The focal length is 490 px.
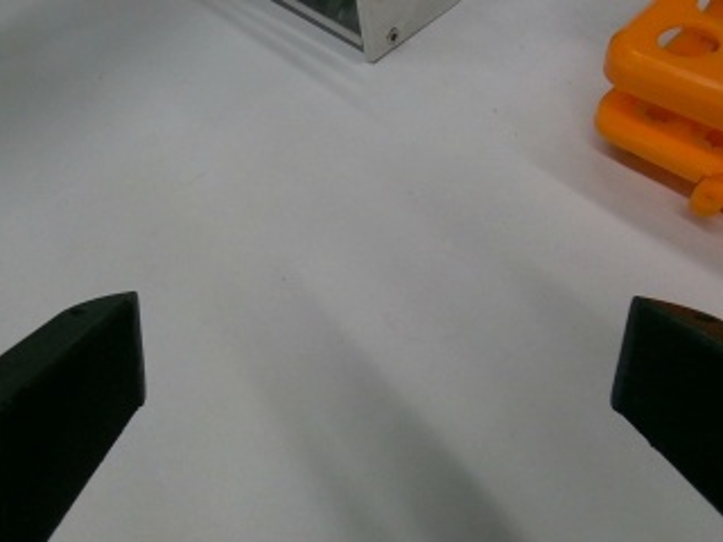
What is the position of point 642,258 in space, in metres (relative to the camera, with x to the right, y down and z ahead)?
(0.101, -0.004, 0.184)

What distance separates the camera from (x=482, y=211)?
20.5 cm

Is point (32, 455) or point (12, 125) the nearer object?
point (32, 455)

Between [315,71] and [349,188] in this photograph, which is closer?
[349,188]

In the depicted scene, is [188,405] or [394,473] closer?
[394,473]

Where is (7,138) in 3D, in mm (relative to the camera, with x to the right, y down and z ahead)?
(-220, -82, 288)

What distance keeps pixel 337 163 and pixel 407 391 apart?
11.4cm

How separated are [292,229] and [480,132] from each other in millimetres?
96

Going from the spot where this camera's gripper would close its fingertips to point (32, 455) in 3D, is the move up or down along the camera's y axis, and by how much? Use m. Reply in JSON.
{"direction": "down", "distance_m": 0.017}

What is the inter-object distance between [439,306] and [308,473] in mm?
76

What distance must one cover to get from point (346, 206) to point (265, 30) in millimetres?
155

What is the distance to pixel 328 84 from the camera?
26.3cm

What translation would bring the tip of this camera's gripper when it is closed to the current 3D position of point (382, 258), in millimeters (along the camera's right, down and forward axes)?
(7, -12, 88)

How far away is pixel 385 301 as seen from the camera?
7.54 inches

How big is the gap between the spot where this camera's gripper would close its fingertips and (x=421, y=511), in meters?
0.080

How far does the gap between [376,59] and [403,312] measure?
0.151 metres

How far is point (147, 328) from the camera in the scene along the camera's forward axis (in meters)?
0.202

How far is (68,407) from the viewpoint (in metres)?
0.068

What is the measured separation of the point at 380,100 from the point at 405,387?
14.9 centimetres

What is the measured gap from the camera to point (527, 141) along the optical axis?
0.724 ft

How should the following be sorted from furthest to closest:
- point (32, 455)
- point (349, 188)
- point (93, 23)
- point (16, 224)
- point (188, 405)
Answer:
1. point (93, 23)
2. point (16, 224)
3. point (349, 188)
4. point (188, 405)
5. point (32, 455)

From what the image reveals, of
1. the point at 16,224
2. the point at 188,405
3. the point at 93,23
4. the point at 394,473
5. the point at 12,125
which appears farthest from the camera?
the point at 93,23

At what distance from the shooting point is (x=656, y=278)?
17.9cm

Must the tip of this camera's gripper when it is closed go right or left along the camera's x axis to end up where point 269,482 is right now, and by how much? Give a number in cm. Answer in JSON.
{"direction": "left", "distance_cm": 3.2}

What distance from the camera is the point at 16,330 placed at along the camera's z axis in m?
0.212

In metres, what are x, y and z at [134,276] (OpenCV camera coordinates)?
(-0.104, 0.003, 0.218)

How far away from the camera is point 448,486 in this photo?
0.154 metres
